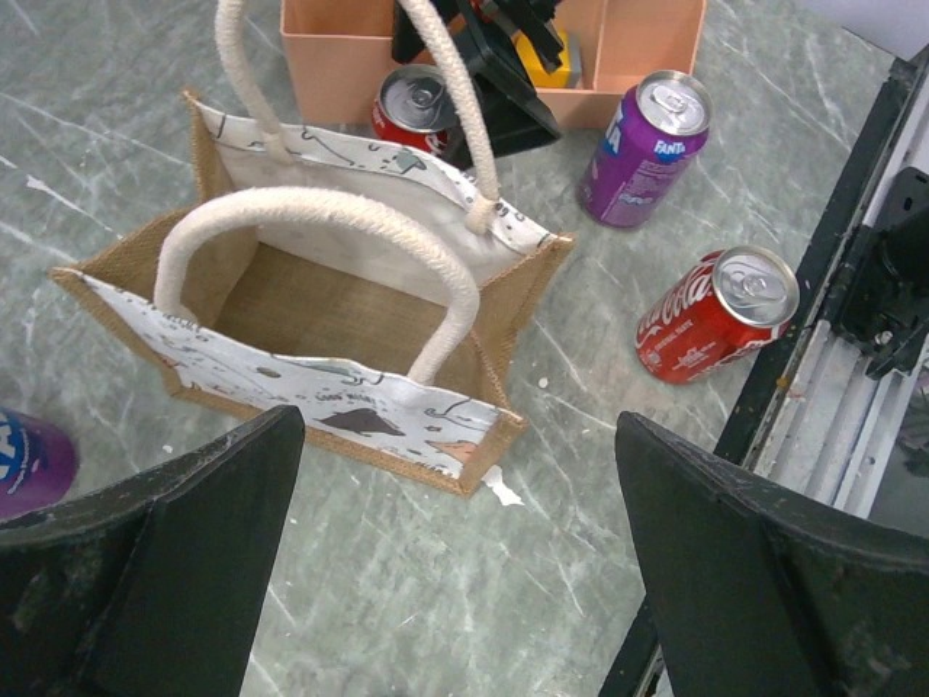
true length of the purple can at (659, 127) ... 0.117 m
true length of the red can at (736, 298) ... 0.115 m
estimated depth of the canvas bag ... 0.424 m
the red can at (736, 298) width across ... 0.062 m
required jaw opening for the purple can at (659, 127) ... 0.059 m
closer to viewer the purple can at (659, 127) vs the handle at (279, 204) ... The handle
